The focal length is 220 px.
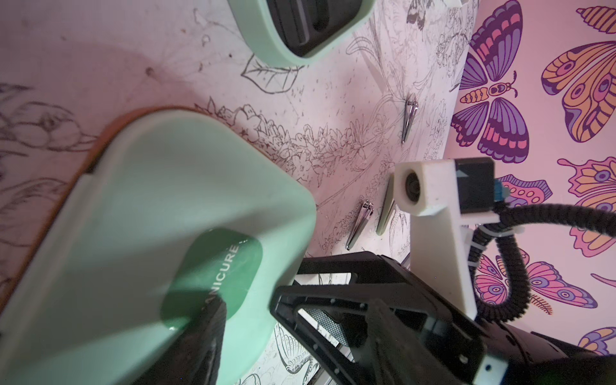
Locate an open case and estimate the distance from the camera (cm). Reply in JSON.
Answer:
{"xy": [267, 44], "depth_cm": 9.5}

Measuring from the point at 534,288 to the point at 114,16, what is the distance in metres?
0.80

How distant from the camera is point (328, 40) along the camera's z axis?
4.69 inches

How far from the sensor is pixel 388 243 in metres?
0.35

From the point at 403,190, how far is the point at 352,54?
103 mm

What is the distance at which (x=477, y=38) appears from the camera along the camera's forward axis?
49.8 cm

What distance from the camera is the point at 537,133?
18.09 inches

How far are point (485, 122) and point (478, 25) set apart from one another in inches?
8.11

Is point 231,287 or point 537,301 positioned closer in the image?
point 231,287

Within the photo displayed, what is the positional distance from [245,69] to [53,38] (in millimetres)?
64

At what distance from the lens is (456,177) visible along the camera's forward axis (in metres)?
0.12

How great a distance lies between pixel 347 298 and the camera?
0.387ft

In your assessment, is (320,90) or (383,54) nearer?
(320,90)

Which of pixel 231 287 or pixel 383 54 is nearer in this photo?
pixel 231 287

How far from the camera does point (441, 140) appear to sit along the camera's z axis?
480mm

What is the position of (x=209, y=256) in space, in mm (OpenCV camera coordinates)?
(-34, 25, 84)

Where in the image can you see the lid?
[149, 217]

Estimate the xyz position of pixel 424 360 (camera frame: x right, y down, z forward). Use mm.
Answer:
(37, 46, 62)

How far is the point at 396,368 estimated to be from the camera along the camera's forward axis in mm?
72
